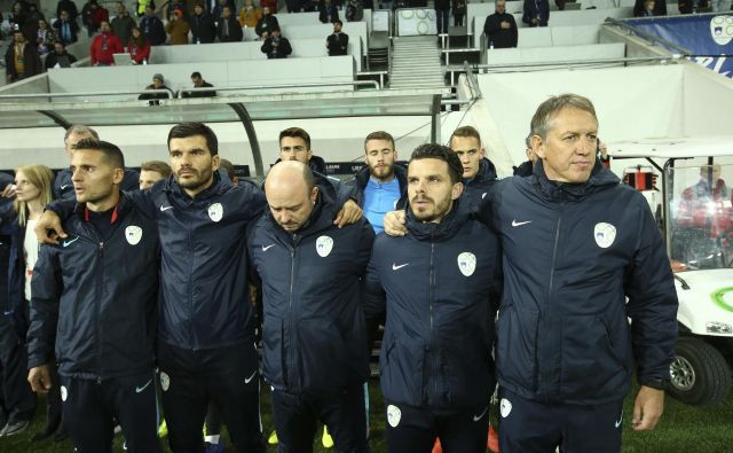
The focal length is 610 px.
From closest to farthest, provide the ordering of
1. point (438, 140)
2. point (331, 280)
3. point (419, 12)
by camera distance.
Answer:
point (331, 280)
point (438, 140)
point (419, 12)

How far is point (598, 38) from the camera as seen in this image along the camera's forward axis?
15156 millimetres

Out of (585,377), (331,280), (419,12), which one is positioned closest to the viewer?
(585,377)

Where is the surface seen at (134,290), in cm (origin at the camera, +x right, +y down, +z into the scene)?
(-124, 34, 328)

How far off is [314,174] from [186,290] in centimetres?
92

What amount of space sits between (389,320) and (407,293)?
185mm

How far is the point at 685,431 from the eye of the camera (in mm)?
4508

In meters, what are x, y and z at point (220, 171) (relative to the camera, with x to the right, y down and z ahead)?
(-0.86, -0.32, 3.60)

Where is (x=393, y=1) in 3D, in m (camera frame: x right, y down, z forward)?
(0.80, -6.70, 18.27)

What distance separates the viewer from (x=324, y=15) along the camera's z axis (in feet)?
54.1

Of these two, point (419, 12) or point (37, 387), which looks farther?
point (419, 12)

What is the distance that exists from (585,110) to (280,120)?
5.57 metres

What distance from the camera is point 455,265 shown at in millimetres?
2773

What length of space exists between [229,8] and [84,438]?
14.8 m

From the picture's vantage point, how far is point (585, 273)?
8.21 feet

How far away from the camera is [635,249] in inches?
99.2

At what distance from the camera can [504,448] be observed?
2.74 m

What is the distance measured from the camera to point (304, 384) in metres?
3.01

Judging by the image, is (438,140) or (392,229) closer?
(392,229)

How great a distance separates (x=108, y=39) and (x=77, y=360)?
14.0 metres

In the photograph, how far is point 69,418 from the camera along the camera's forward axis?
3287mm

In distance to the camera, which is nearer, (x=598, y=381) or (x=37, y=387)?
(x=598, y=381)

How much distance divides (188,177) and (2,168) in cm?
735
